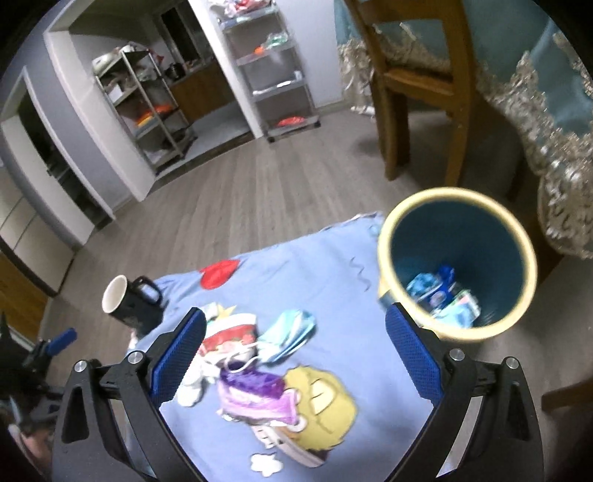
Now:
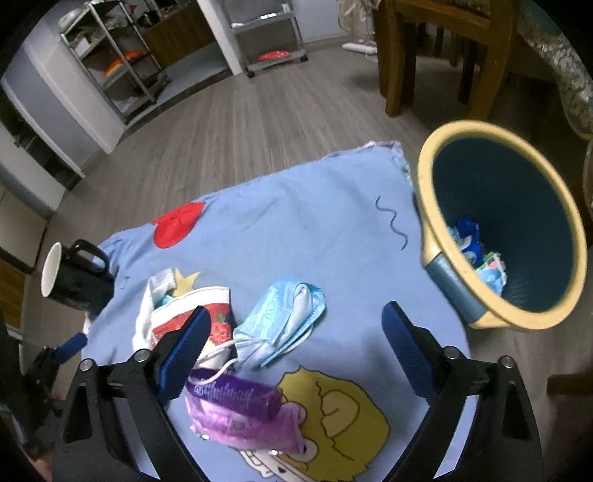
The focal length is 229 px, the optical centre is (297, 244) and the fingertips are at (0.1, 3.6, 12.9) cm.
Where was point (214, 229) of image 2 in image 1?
[246, 279]
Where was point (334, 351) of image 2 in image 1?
[320, 353]
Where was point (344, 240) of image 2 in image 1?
[329, 286]
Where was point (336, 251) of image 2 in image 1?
[324, 293]
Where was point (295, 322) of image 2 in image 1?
[295, 333]
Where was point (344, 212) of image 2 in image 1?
[330, 268]
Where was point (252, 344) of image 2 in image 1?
[268, 347]
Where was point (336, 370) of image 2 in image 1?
[321, 366]
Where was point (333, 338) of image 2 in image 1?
[320, 345]
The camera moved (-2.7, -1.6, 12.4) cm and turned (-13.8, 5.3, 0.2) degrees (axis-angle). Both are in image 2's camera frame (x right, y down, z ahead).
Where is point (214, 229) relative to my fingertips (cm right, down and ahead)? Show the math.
Same point in image 1: (246, 279)
Lens distortion: too large to triangulate
Depth ≈ 25.3 cm
Right of the camera ≈ -9.6 cm
Down from the camera ≈ -1.8 cm
From the fingertips = (right, down, depth) - fingertips = (-9.6, -1.8, 25.3) - (0.1, 3.6, 12.9) = (-9.7, -5.4, 12.4) cm
Would the fingertips close on that exact spot? no
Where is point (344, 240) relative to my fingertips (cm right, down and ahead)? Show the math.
Same point in image 1: (329, 286)
Lens distortion: small
With the camera's turn undone = (329, 286) rotated by (13.8, -5.3, -0.2) degrees = (307, 230)
Disparity in x = 307 - 344 = -37 px
Pixels from centre = 307 - 297 = 10 px
Depth = (focal length · move right - pixels from centre · move ahead) / disparity = (229 · (-2.7) - 10 · 12.4) / (-37) = (-618.3 - 124) / (-37) = -742.3 / (-37) = 20.1 cm
Right of the camera = (x - centre x) · depth / focal length = (344 - 297) · 20.1 / 229 = 4.1 cm
Down from the camera = (y - centre y) · depth / focal length = (240 - 244) · 20.1 / 229 = -0.4 cm
From the fingertips = (right, down, depth) - fingertips = (4.1, -0.4, 20.1) - (0.1, 3.6, 12.9) = (4.0, -4.0, 7.2) cm
Would the fingertips close on that exact spot? no
